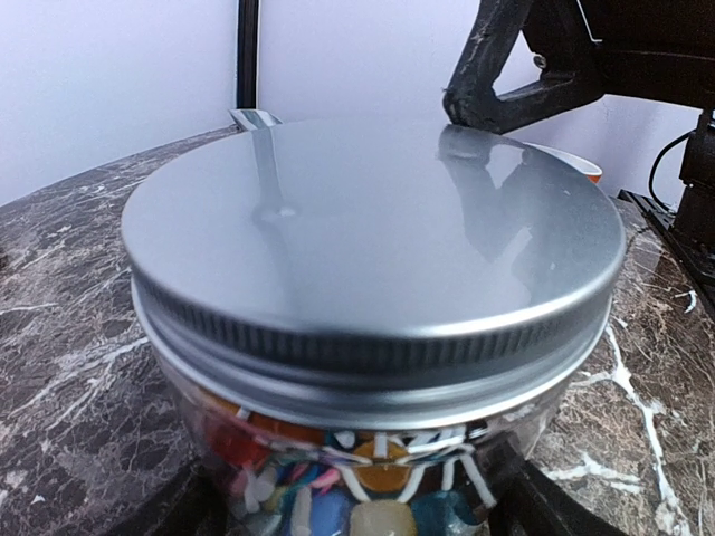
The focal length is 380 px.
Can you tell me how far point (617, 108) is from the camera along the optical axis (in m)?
0.462

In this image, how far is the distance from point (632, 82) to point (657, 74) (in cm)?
1.2

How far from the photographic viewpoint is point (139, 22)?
0.438 meters

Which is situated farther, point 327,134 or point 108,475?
point 108,475

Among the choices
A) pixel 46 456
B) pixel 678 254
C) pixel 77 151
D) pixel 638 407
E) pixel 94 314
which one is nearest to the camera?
pixel 46 456

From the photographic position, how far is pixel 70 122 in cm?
39.9

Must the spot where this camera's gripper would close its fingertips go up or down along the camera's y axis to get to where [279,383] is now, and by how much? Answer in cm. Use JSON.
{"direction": "up", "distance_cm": 4.3}

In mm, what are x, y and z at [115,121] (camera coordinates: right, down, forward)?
(-345, -221, 469)

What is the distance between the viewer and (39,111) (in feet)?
1.144

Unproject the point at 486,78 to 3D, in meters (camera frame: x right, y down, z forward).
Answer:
(0.037, -0.051, 0.090)

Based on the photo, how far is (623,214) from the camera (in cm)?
39.9

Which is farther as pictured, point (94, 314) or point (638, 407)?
point (94, 314)

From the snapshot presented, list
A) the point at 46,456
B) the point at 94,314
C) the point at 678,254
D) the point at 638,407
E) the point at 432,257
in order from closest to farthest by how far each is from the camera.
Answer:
the point at 432,257 < the point at 46,456 < the point at 638,407 < the point at 94,314 < the point at 678,254

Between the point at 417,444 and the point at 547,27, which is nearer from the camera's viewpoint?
the point at 417,444

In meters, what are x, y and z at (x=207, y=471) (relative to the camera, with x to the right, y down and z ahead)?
(-0.034, 0.048, 0.079)

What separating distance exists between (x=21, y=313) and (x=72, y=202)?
0.658 ft

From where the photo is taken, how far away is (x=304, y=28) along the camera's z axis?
2.038 ft

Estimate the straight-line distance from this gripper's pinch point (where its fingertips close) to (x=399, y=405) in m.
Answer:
0.070

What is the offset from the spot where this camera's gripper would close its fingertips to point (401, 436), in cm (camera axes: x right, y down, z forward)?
(0.3, -3.6, -5.4)

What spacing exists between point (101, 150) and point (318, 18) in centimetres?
44.3

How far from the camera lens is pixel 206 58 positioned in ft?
1.948

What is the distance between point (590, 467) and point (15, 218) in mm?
495

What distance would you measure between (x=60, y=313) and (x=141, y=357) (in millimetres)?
74

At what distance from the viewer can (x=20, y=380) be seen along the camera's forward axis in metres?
0.133

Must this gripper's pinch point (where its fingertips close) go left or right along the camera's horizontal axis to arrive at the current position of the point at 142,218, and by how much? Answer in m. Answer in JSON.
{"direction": "left", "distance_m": 0.031}

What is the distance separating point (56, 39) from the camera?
0.331 meters

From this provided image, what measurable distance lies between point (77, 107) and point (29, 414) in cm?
46.1
